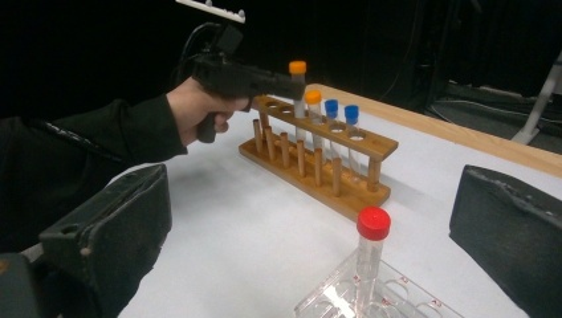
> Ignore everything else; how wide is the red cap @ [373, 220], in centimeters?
2.1 cm
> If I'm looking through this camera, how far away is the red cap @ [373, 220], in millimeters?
The depth is 185 mm.
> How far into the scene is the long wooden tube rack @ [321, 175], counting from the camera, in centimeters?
37.2 cm or so.
